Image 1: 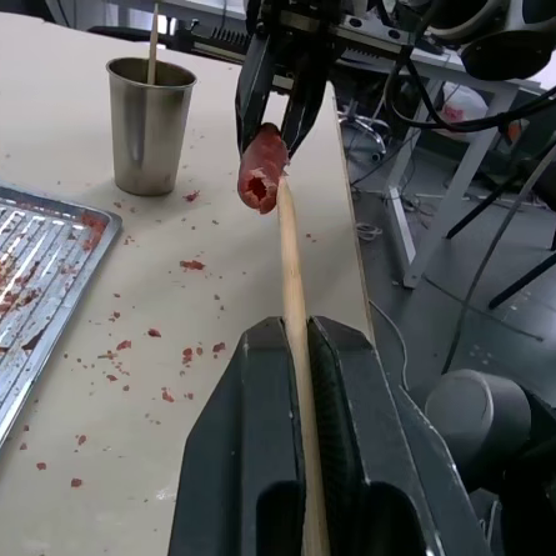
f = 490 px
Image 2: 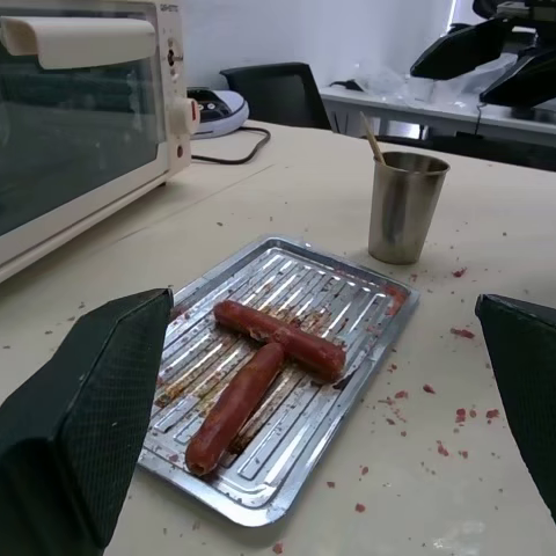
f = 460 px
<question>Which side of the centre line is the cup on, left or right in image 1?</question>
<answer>Left.</answer>
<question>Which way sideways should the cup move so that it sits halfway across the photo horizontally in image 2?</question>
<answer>Left.</answer>
